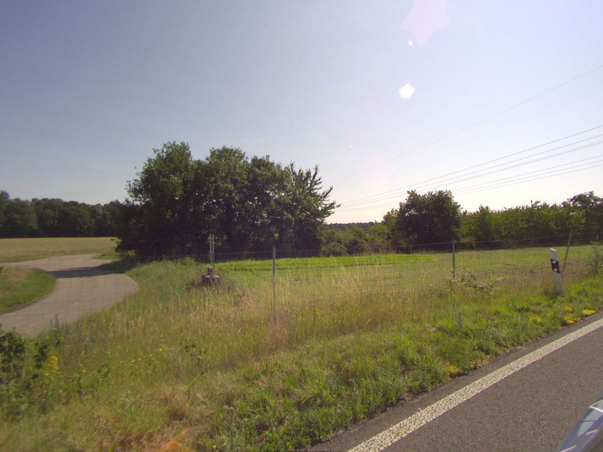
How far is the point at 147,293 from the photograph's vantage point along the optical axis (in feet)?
43.4

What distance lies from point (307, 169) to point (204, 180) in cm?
1236

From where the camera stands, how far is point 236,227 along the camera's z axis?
30571 millimetres

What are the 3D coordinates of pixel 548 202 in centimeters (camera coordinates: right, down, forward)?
(3865, -356, 5850)

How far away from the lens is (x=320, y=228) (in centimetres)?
3644

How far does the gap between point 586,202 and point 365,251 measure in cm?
4007

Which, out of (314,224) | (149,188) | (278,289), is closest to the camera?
(278,289)

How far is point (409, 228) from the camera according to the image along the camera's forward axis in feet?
149

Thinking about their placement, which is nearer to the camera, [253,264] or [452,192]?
[253,264]

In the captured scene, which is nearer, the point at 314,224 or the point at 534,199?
the point at 314,224

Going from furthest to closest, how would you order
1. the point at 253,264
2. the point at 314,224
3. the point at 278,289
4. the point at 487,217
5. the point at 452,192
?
the point at 487,217 > the point at 452,192 > the point at 314,224 > the point at 253,264 > the point at 278,289

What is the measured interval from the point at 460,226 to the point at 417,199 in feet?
19.1

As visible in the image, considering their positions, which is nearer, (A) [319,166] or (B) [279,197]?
(B) [279,197]

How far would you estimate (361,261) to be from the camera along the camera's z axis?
27.2 meters

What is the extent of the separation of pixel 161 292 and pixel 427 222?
36437 millimetres

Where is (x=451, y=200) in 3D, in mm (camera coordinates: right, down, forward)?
(18039, -2978, 45133)

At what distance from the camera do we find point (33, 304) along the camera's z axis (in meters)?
12.9

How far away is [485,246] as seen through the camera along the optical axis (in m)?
46.0

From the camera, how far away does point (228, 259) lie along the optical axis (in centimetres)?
2629

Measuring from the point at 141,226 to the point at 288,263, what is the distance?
411 inches

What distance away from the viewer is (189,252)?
27953mm

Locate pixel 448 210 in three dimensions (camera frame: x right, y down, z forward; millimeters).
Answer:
(18318, -1886, 46810)

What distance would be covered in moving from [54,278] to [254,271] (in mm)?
10378
